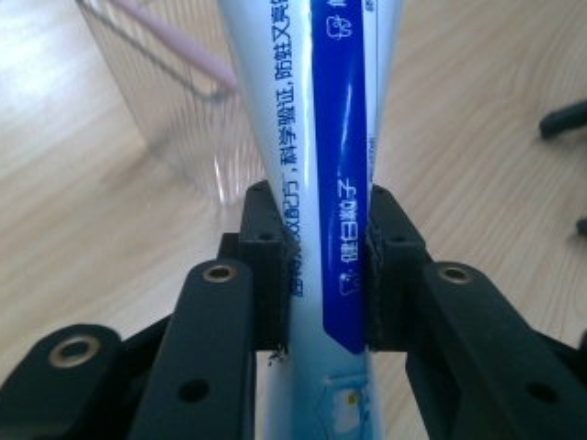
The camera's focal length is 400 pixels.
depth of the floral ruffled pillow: Not visible.
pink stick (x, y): column 177, row 48
